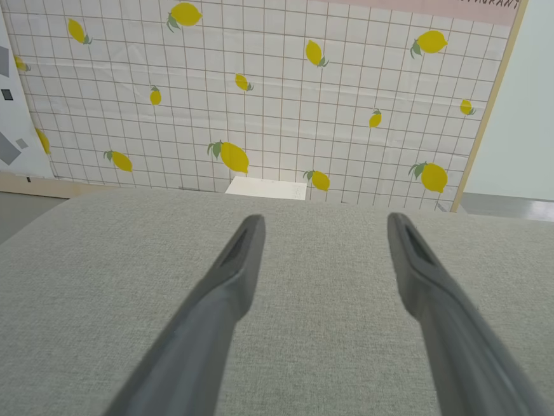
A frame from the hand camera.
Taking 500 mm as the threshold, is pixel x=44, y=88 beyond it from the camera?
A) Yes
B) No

A

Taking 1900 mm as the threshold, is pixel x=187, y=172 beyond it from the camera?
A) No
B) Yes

A

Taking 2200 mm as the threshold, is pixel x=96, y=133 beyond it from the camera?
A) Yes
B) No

B

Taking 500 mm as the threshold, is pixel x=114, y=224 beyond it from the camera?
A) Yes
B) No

B

